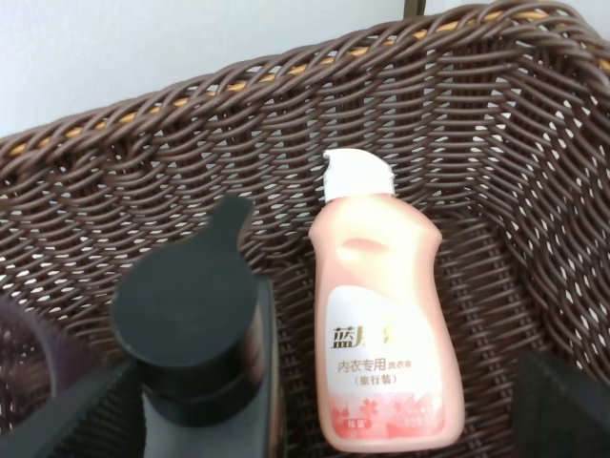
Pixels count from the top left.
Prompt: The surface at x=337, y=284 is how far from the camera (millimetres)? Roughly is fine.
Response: 224

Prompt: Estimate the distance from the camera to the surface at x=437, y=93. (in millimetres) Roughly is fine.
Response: 235

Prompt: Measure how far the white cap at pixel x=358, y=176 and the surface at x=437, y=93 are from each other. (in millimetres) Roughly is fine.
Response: 46

